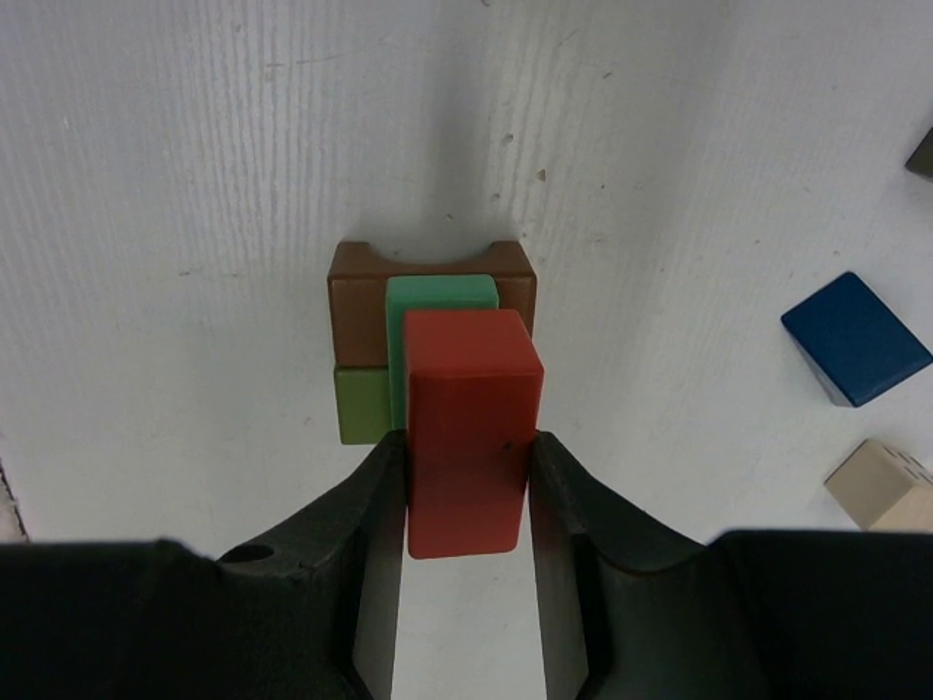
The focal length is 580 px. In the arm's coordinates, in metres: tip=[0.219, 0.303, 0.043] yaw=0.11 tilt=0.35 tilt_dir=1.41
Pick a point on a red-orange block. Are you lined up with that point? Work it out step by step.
Red-orange block: pixel (467, 430)
Where the gripper would land: (472, 428)
Error right in the image ≈ -0.003 m
Error up in the image ≈ 0.010 m
Image right, in the arm's axes = (cos(yaw), sin(yaw)) = (cos(0.11), sin(0.11)) = (0.994, 0.110)
Image up, in the arm's axes = (-sin(yaw), cos(yaw)) = (-0.110, 0.994)
Move = error right × image right + error up × image up = -0.003 × (0.994, 0.110) + 0.010 × (-0.110, 0.994) = (-0.004, 0.010) m
New position = tip + move = (0.219, 0.303) + (-0.004, 0.010) = (0.215, 0.313) m
Distance to move = √((-0.004)² + 0.010²) = 0.011 m
Lined up (within 0.02 m)? 0.011 < 0.02, so yes
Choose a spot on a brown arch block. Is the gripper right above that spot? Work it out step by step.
Brown arch block: pixel (357, 298)
Where the gripper would land: (472, 428)
Error right in the image ≈ -0.030 m
Error up in the image ≈ 0.024 m
Image right, in the arm's axes = (cos(yaw), sin(yaw)) = (cos(0.11), sin(0.11)) = (0.994, 0.110)
Image up, in the arm's axes = (-sin(yaw), cos(yaw)) = (-0.110, 0.994)
Move = error right × image right + error up × image up = -0.030 × (0.994, 0.110) + 0.024 × (-0.110, 0.994) = (-0.032, 0.021) m
New position = tip + move = (0.219, 0.303) + (-0.032, 0.021) = (0.187, 0.324) m
Distance to move = √((-0.032)² + 0.021²) = 0.038 m
Lined up (within 0.02 m)? 0.038 ≥ 0.02, so no
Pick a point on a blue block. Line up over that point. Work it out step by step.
Blue block: pixel (856, 339)
Where the gripper would land: (472, 428)
Error right in the image ≈ 0.141 m
Error up in the image ≈ -0.005 m, after correcting for the viewing angle (in raw pixels, the point is above the landing spot)
Image right, in the arm's axes = (cos(yaw), sin(yaw)) = (cos(0.11), sin(0.11)) = (0.994, 0.110)
Image up, in the arm's axes = (-sin(yaw), cos(yaw)) = (-0.110, 0.994)
Move = error right × image right + error up × image up = 0.141 × (0.994, 0.110) + (-0.005) × (-0.110, 0.994) = (0.141, 0.011) m
New position = tip + move = (0.219, 0.303) + (0.141, 0.011) = (0.360, 0.314) m
Distance to move = √(0.141² + 0.011²) = 0.141 m
Lined up already (within 0.02 m)? 0.141 ≥ 0.02, so no
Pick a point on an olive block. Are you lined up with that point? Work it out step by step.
Olive block: pixel (359, 403)
Where the gripper would land: (472, 428)
Error right in the image ≈ -0.032 m
Error up in the image ≈ -0.012 m, after correcting for the viewing angle (in raw pixels, the point is above the landing spot)
Image right, in the arm's axes = (cos(yaw), sin(yaw)) = (cos(0.11), sin(0.11)) = (0.994, 0.110)
Image up, in the arm's axes = (-sin(yaw), cos(yaw)) = (-0.110, 0.994)
Move = error right × image right + error up × image up = -0.032 × (0.994, 0.110) + (-0.012) × (-0.110, 0.994) = (-0.030, -0.015) m
New position = tip + move = (0.219, 0.303) + (-0.030, -0.015) = (0.189, 0.288) m
Distance to move = √((-0.030)² + (-0.015)²) = 0.034 m
Lined up (within 0.02 m)? 0.034 ≥ 0.02, so no
